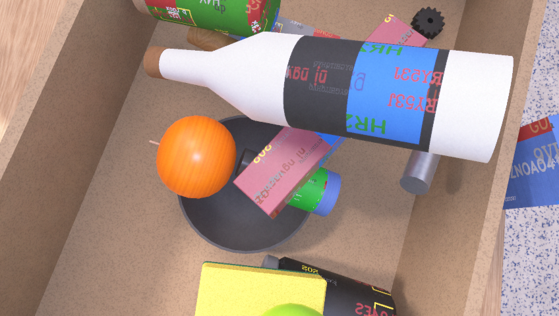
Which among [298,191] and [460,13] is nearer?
[298,191]

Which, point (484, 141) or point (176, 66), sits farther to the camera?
point (176, 66)

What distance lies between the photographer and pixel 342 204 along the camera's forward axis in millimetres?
507

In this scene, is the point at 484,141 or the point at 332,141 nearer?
the point at 484,141

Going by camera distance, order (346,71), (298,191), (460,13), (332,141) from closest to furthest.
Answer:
1. (346,71)
2. (332,141)
3. (298,191)
4. (460,13)

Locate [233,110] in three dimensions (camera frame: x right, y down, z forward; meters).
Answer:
(-0.057, -0.058, 0.517)

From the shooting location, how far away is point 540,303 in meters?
1.401

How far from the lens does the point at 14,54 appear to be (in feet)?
1.682

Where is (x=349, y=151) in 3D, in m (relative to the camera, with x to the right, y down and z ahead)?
(0.086, -0.008, 0.519)

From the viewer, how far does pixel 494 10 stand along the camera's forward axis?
46.4cm

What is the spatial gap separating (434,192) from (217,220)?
24.5 centimetres

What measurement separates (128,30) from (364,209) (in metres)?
0.339

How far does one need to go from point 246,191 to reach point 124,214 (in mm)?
195

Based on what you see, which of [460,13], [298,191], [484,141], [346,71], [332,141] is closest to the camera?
[484,141]

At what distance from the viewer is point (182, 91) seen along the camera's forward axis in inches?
20.35

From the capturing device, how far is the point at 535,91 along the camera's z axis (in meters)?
1.541

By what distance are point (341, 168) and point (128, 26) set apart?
293 mm

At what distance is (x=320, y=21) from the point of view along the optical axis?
54.8cm

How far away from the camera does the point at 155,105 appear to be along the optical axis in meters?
0.511

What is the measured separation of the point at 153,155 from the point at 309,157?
22.0 centimetres

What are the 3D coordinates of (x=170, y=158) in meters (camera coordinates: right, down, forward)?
(-0.101, 0.001, 0.387)

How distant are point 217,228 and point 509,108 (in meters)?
0.315

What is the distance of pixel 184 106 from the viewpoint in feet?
1.686
